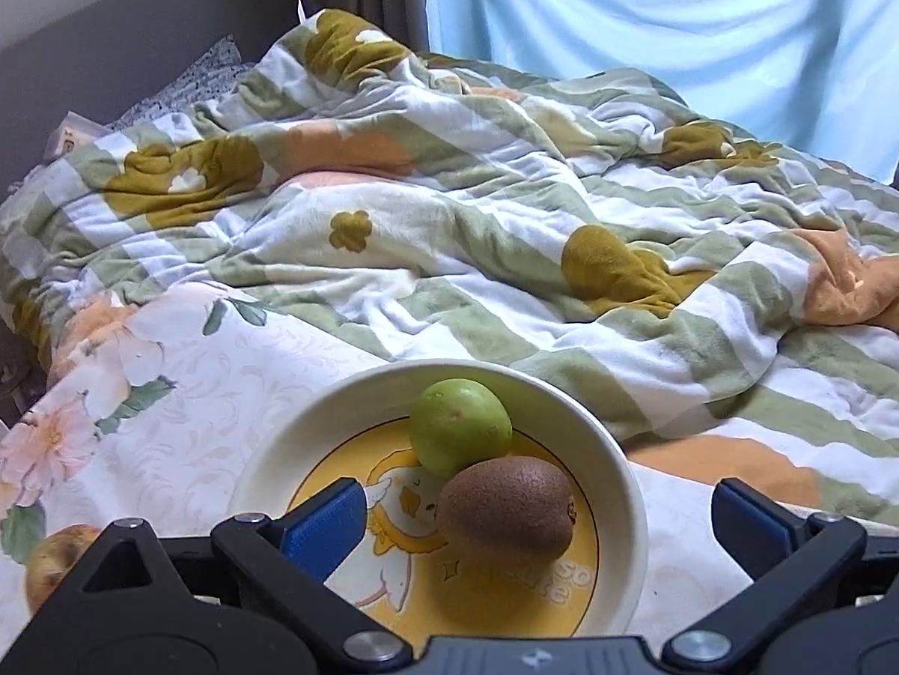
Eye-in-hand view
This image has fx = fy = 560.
<question>Ignore everything else; how wide is the brown kiwi @ (508,508)?
[a] 22 mm [b] 37 mm [c] 61 mm</question>
<answer>c</answer>
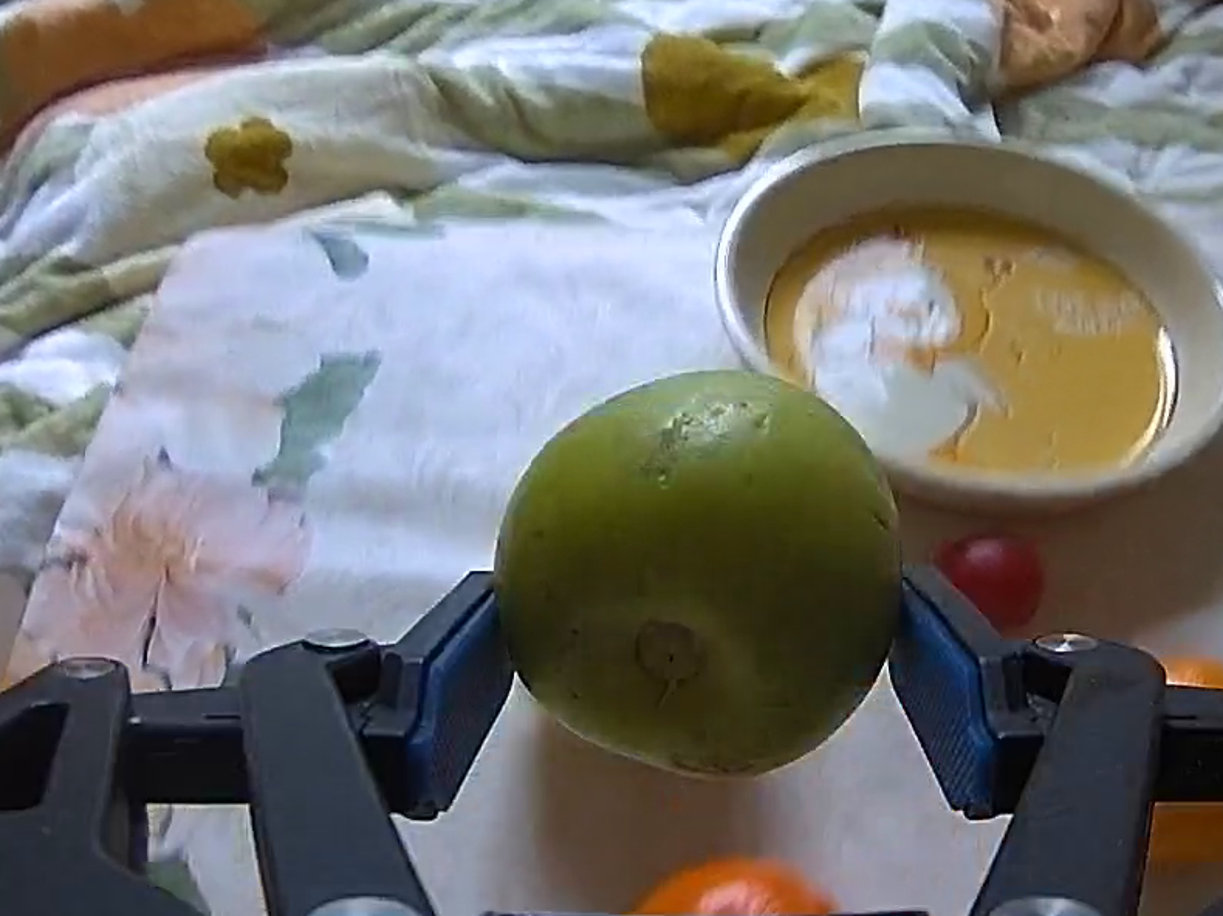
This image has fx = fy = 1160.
<question>Ignore everything else; how wide is the round green fruit?
[a] 45 mm [b] 22 mm</question>
<answer>a</answer>
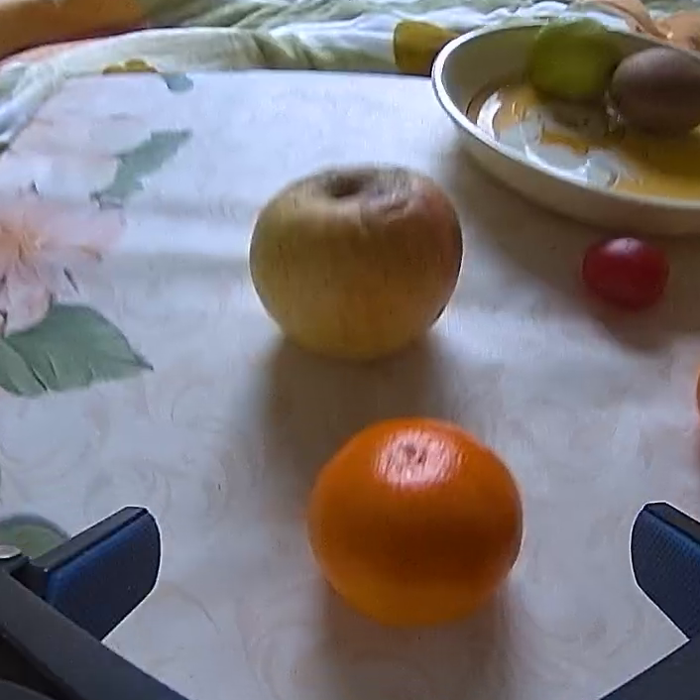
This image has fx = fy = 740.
<question>Ignore everything else; how wide is the apple @ (355,254)?
[a] 99 mm [b] 144 mm [c] 68 mm</question>
<answer>c</answer>
